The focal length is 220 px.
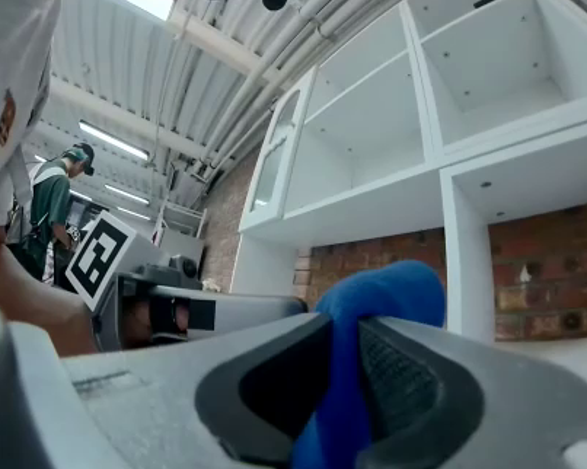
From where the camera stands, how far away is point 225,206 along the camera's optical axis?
8.610 ft

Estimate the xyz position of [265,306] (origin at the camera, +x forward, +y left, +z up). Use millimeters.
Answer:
(136, 17, -44)

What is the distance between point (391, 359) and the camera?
77 mm

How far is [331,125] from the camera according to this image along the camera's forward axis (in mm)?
627

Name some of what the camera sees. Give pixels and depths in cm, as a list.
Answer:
- cloth (380, 293): 10.9 cm

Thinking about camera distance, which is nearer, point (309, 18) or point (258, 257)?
point (258, 257)

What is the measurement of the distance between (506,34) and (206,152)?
2945 mm

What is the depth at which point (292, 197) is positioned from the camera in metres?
0.603

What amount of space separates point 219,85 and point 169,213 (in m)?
2.036

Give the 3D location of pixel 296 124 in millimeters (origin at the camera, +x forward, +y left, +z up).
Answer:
(653, 1, 349)

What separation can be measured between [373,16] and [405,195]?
4.257 feet

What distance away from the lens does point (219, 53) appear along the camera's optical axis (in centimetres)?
146.1

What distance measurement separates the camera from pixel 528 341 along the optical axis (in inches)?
10.63

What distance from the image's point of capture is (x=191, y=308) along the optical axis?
13.8cm

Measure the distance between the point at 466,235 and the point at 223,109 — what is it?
2.827 meters

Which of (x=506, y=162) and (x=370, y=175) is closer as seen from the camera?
(x=506, y=162)

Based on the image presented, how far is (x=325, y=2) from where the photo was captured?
2.684ft
